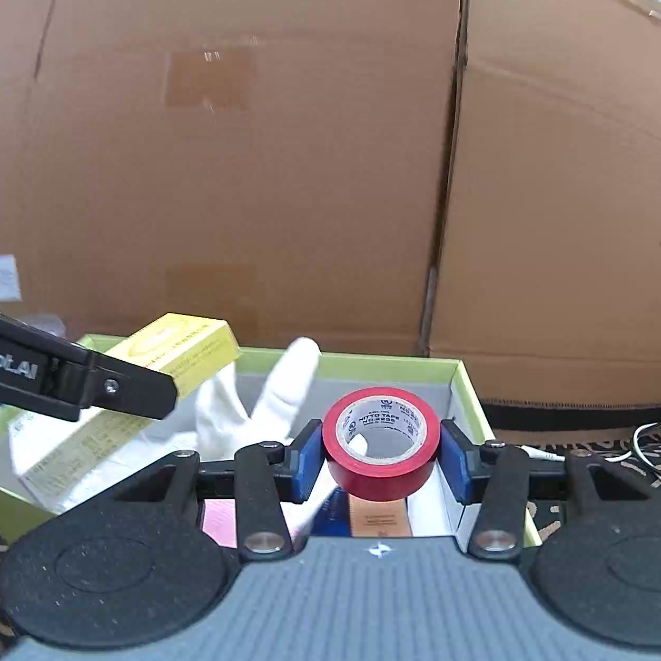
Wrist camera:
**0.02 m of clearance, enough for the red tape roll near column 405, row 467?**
no

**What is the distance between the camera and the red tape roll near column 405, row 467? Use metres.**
~0.113 m

